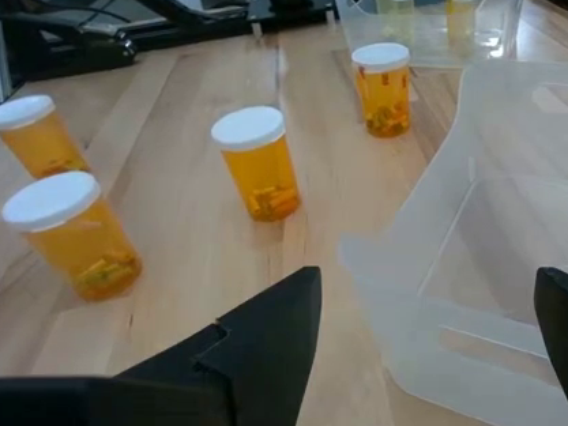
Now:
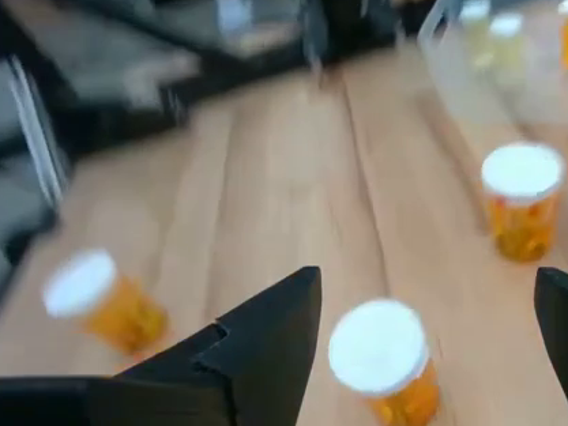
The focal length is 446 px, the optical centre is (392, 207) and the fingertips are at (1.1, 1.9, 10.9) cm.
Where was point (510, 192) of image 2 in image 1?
[368, 62]
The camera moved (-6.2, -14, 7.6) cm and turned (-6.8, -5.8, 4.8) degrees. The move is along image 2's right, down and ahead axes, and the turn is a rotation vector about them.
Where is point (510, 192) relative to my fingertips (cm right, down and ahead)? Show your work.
In image 1: (368, 62)
Lens distortion: small
Corrected for the turn = (368, 62) rotated by (6.8, 5.8, -4.8) degrees = (398, 2)
Shift in y = 2 - 192 = -190 px
Pixels from centre = 2 - 207 = -205 px
Depth = (focal length * move down - pixels from centre * move ahead) / shift = (446 * (-14) - (-205) * 7.6) / (-190) = (-6244 - (-1558)) / (-190) = -4686 / (-190) = 24.7 cm
Right of the camera = (x - centre x) * depth / focal length = (510 - 392) * 24.7 / 446 = 6.5 cm
Down from the camera = (y - centre y) * depth / focal length = (192 - 207) * 24.7 / 446 = -0.8 cm
Offset = (right, down, depth) - fingertips = (6.5, -0.8, 24.7) - (1.1, 1.9, 10.9) = (5.4, -2.7, 13.8) cm
Between the fingers? no
